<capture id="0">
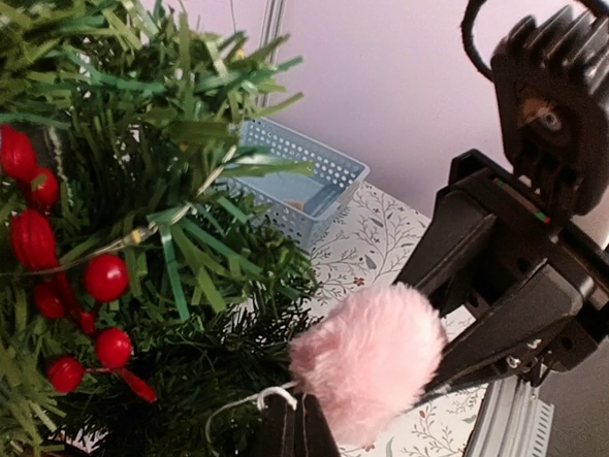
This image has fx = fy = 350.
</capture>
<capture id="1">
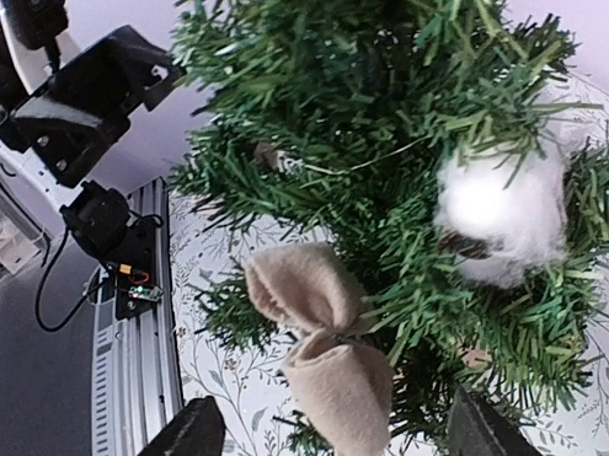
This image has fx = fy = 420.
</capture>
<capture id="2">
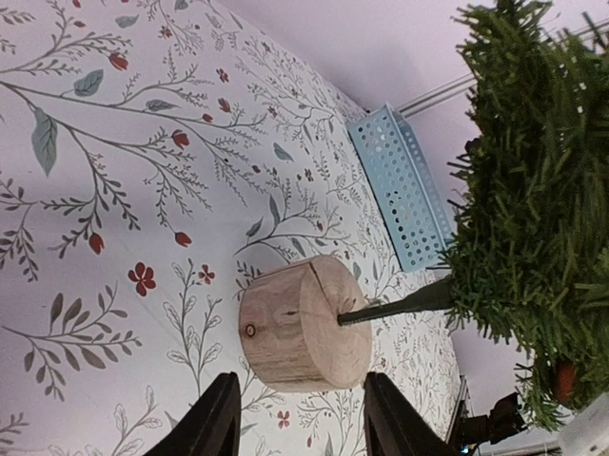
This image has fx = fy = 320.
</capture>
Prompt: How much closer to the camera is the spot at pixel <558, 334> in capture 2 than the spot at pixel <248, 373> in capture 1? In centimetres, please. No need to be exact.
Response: 33 cm

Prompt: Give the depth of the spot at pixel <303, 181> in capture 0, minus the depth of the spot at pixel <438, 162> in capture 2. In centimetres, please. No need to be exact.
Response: -10 cm

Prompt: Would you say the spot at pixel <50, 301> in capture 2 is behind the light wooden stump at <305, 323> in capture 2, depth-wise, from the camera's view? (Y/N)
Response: N

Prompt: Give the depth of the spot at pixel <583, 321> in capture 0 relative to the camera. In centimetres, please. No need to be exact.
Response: ~10 cm

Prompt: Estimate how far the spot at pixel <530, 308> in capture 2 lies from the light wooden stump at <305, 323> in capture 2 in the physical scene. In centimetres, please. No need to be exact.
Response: ~12 cm

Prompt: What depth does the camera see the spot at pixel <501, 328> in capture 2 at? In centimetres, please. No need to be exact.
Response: ~13 cm

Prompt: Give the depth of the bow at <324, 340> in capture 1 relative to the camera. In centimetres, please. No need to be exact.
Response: ~15 cm

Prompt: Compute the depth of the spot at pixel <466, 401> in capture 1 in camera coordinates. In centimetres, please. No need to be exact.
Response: ~8 cm

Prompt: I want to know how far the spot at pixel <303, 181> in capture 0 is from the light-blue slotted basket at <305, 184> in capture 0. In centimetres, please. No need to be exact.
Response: ~1 cm

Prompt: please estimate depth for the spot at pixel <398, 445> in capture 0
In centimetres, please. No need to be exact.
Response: ~36 cm

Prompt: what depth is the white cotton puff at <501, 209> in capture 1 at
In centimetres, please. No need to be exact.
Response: ~10 cm

